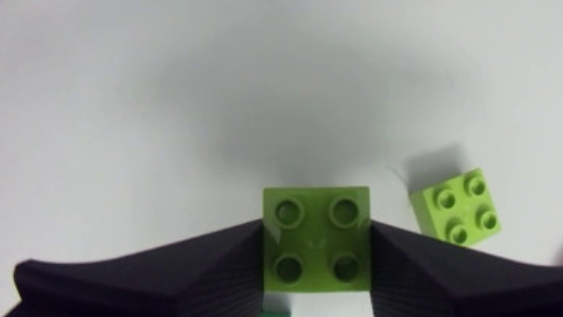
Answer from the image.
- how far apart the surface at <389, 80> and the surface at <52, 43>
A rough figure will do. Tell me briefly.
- About 21 cm, straight-line.
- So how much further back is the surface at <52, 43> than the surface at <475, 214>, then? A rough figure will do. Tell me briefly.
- Estimated 5 cm.
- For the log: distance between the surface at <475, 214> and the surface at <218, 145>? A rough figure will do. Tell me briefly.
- Estimated: 12 cm.
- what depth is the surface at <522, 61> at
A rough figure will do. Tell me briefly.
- That's 17 cm.
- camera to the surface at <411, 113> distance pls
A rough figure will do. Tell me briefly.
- 16 cm or so.
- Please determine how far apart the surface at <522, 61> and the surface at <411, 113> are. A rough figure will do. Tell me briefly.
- 9 cm
